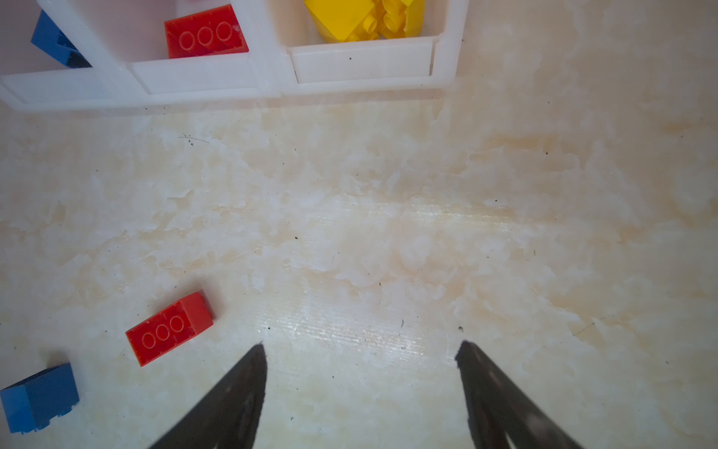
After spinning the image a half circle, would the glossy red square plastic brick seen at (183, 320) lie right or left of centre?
right
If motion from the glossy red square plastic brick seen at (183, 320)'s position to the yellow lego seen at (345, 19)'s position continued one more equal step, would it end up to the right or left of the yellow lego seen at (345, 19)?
right
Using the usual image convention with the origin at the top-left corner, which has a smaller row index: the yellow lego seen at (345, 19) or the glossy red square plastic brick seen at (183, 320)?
the yellow lego
